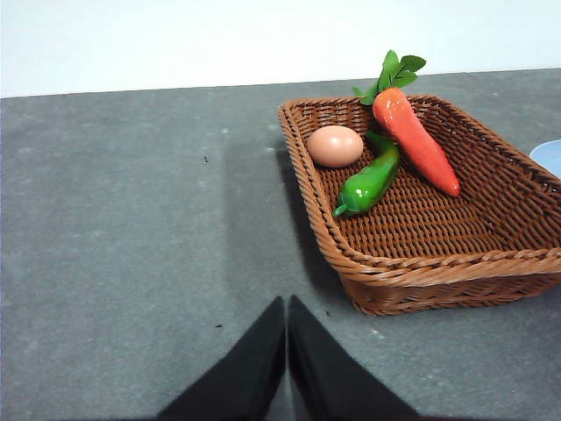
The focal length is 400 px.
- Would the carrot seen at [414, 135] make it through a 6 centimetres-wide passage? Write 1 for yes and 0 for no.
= 1
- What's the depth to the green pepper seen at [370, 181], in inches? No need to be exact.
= 14
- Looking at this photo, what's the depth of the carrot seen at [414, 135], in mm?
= 405
